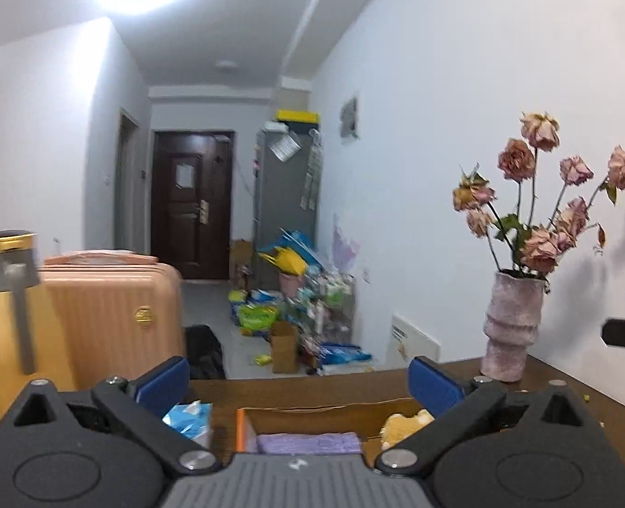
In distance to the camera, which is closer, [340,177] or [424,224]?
[424,224]

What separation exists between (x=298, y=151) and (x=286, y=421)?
9.173 feet

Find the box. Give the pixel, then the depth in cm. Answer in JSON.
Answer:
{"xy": [329, 413], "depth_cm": 44.7}

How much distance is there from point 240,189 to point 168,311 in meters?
4.23

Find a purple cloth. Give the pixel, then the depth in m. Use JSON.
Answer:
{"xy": [309, 442], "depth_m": 0.405}

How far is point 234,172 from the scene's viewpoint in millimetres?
4485

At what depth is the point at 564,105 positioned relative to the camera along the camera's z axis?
0.66 m

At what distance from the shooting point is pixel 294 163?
299.3 cm

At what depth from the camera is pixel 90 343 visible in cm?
42.1

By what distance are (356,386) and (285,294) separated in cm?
221.6

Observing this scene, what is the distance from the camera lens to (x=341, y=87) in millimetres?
2442

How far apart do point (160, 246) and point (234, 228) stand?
1.04 m

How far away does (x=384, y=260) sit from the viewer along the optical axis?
5.853 feet

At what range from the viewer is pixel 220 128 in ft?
14.20

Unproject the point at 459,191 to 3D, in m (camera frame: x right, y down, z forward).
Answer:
(0.217, -0.094, 0.474)

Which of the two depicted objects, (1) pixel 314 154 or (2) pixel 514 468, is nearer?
(2) pixel 514 468

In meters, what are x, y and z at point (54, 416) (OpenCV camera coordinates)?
(-0.065, 0.040, 0.061)

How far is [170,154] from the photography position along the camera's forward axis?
423.2 centimetres

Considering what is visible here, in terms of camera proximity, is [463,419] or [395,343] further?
[395,343]
